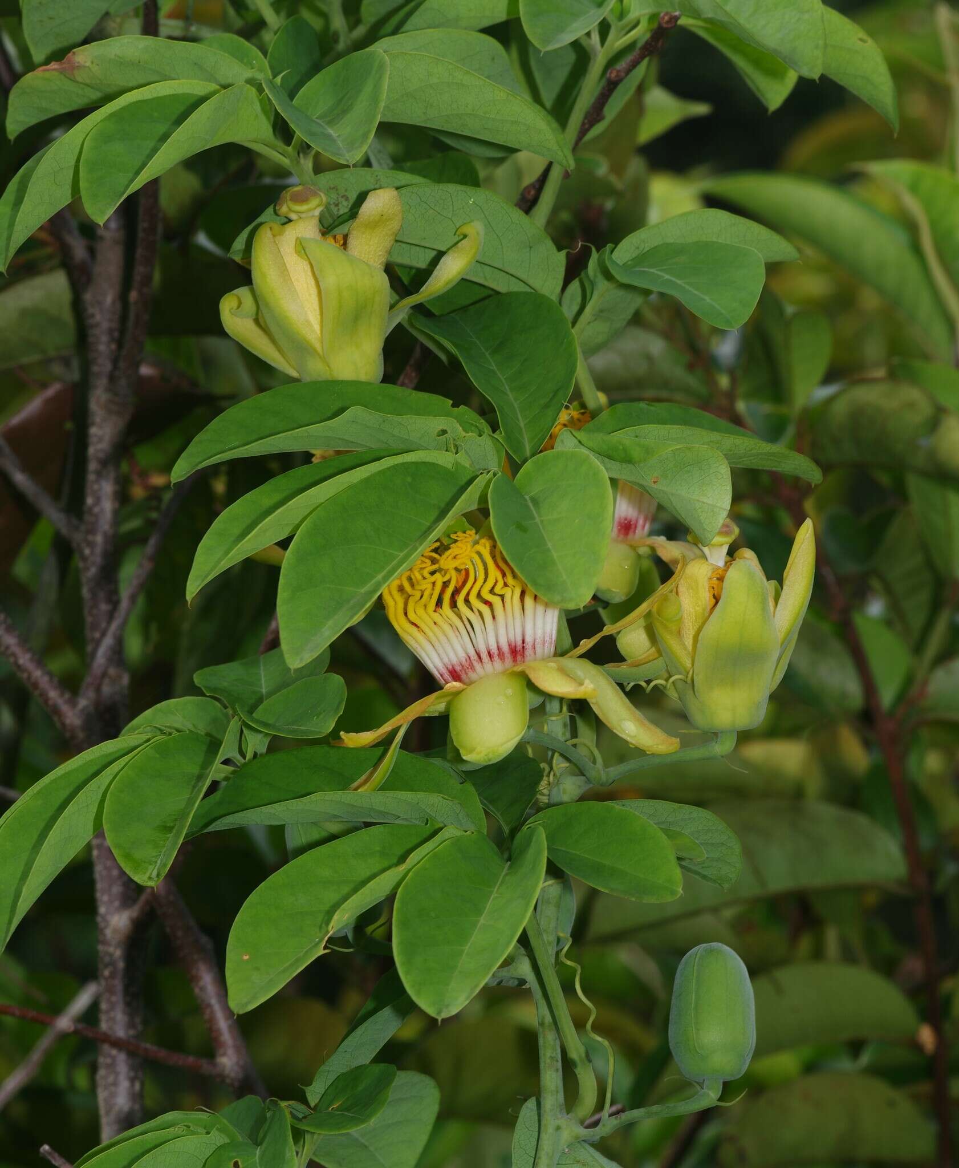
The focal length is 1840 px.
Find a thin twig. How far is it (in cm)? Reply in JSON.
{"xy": [134, 591], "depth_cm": 48.3}
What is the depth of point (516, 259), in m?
0.402
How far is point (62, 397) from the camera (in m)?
0.598
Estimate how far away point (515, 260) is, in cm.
40.2
